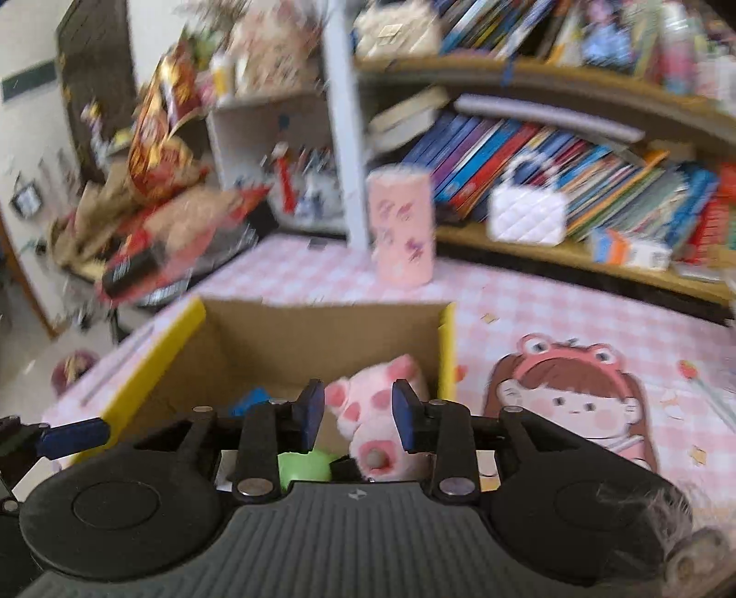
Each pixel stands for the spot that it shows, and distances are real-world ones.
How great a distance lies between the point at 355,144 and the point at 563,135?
1.148 feet

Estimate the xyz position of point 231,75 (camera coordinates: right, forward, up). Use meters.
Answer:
(-0.290, 0.634, 0.540)

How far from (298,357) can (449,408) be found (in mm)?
251

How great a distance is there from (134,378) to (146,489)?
0.737 ft

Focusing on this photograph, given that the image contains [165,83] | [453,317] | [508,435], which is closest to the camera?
[508,435]

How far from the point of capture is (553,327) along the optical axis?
398 millimetres

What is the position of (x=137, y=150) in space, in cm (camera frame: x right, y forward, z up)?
(-59.8, 73.3, 42.7)

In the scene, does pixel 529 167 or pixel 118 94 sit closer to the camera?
pixel 529 167

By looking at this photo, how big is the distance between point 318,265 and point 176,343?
0.343 meters

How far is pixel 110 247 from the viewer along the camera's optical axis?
801 millimetres

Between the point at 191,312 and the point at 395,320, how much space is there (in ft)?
0.626

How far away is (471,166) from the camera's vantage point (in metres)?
0.536

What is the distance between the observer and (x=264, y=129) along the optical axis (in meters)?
0.869

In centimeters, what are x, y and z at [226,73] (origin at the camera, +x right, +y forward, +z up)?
(-30.3, 62.7, 54.2)

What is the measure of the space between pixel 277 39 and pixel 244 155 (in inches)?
16.08

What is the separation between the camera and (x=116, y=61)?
105.1 centimetres

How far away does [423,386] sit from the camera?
10.43 inches

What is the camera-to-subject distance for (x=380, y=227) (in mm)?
465

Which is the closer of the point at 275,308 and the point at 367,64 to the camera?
the point at 275,308

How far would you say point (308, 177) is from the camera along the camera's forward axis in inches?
28.10

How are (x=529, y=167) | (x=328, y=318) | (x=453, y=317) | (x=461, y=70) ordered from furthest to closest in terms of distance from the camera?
1. (x=529, y=167)
2. (x=461, y=70)
3. (x=328, y=318)
4. (x=453, y=317)

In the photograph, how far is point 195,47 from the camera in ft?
2.417
